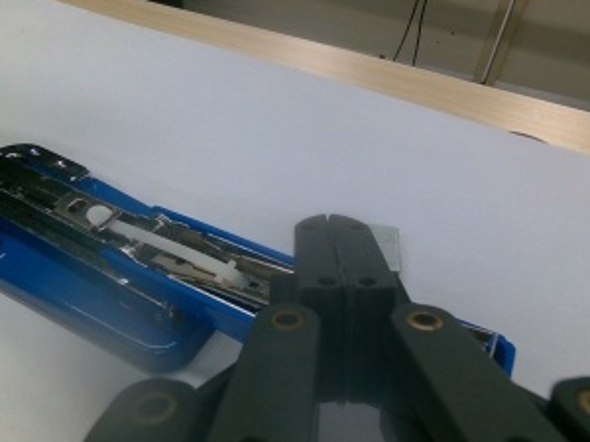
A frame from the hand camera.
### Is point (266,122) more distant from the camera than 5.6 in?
Yes.

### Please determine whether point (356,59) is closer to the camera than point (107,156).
No.

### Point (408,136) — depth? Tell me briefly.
That's 9.3 in.

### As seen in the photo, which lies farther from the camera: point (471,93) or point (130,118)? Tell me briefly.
Point (471,93) is the farther one.

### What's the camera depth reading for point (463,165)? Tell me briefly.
About 8.6 in from the camera.

